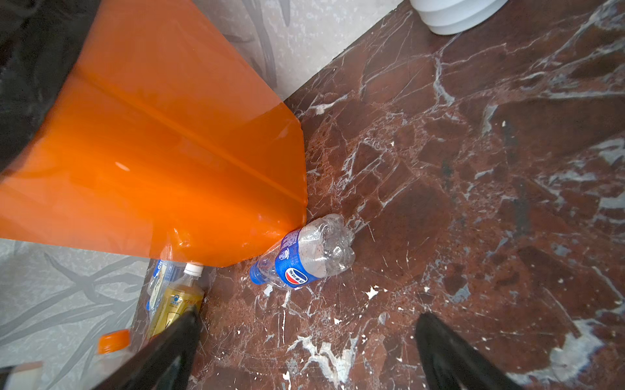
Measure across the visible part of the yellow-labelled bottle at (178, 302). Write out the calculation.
Actual size ≈ 5.4 cm
Edge pixels: (162, 296), (192, 308)
Size in pixels = √((192 − 162)² + (308 − 296)²) = 32 px
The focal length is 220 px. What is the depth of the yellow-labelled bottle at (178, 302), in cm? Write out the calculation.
Depth = focal length × actual size ÷ size in pixels = 220 × 5.4 ÷ 32 = 37.1 cm
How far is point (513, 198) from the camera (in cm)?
18.1
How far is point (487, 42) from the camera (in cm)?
24.1
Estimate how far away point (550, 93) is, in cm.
19.0
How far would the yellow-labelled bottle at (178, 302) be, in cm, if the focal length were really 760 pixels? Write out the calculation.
Depth = focal length × actual size ÷ size in pixels = 760 × 5.4 ÷ 32 = 128.2 cm
